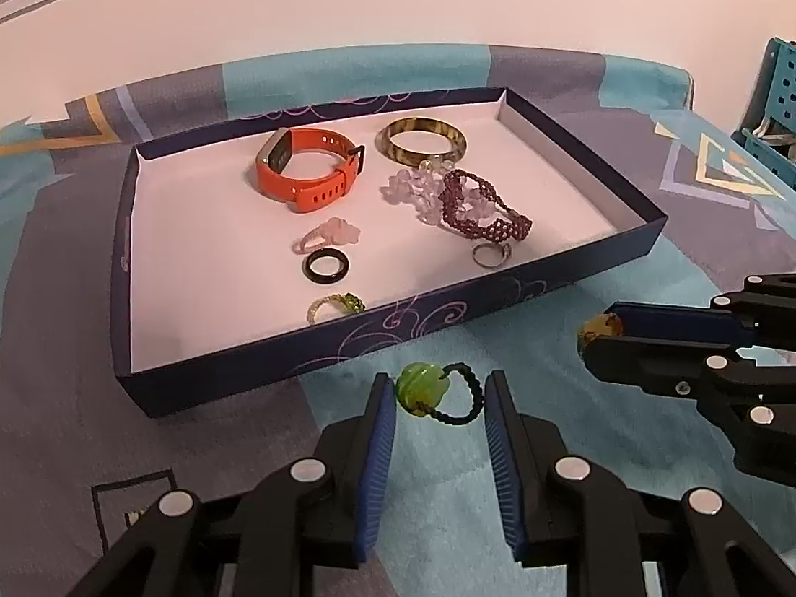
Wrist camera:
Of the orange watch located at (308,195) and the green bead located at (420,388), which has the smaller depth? The green bead.
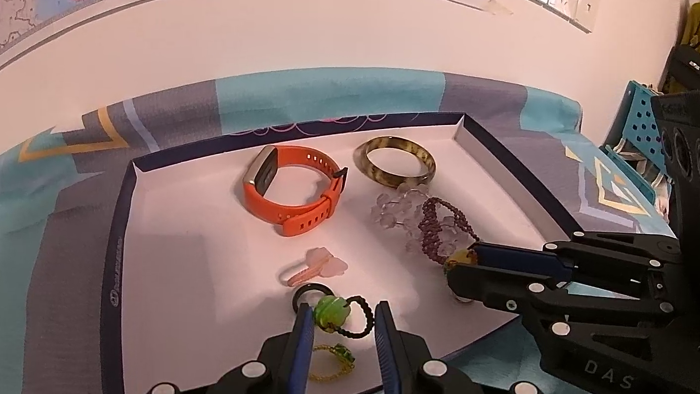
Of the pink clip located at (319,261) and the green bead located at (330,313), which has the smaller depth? The green bead.
